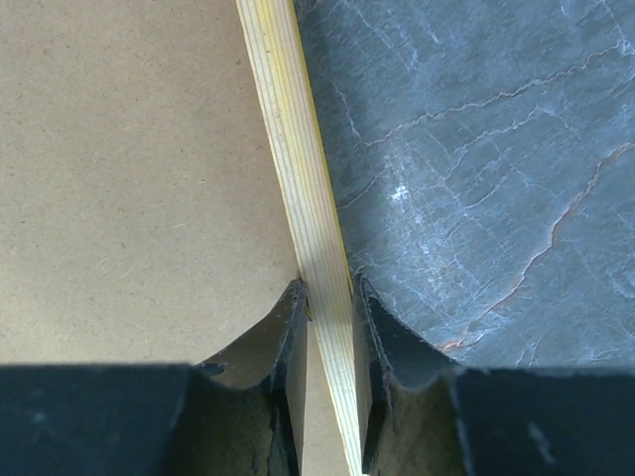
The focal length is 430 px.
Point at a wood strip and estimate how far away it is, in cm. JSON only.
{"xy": [302, 158], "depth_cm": 13.5}
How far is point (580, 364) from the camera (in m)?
0.175
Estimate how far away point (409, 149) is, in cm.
15.0
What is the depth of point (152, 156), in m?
0.140
